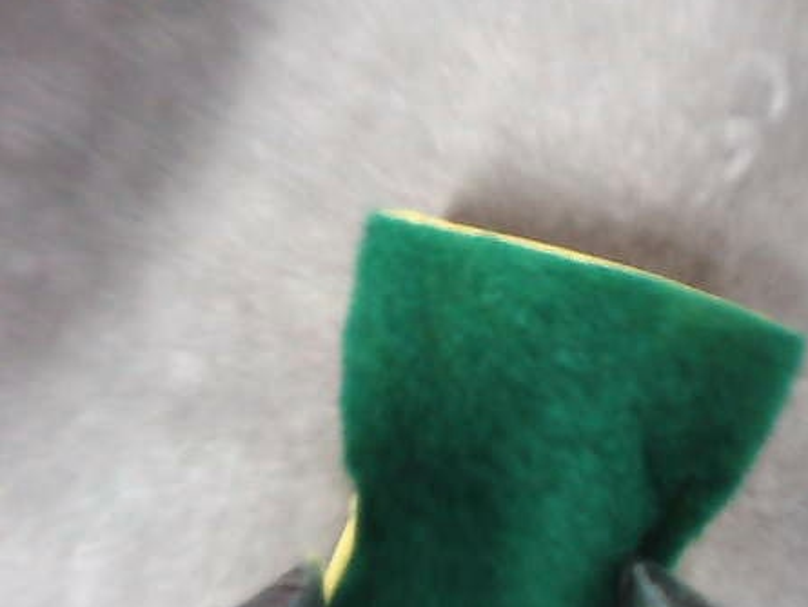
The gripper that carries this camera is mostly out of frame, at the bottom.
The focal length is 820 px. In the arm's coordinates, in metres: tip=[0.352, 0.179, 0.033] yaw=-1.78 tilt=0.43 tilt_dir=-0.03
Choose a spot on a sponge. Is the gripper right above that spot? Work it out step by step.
Sponge: at (558, 411)
Where the gripper would land: (476, 581)
Gap right in the picture: about 0.013 m
Gap up in the picture: about 0.027 m
Picture right, in the arm's axes = (cos(yaw), sin(yaw)) = (cos(-1.78), sin(-1.78)) = (-0.208, -0.978)
Picture up, in the arm's axes = (-sin(yaw), cos(yaw)) = (0.978, -0.208)
Move = gap right * picture right + gap up * picture up = 0.013 * (-0.208, -0.978) + 0.027 * (0.978, -0.208) = (0.024, -0.018) m
New position = tip + move = (0.352, 0.179) + (0.024, -0.018) = (0.376, 0.161) m
Length of the move = sqrt(0.024^2 + (-0.018)^2) = 0.030 m
Lined up (within 0.02 m)? 0.030 >= 0.02, so no
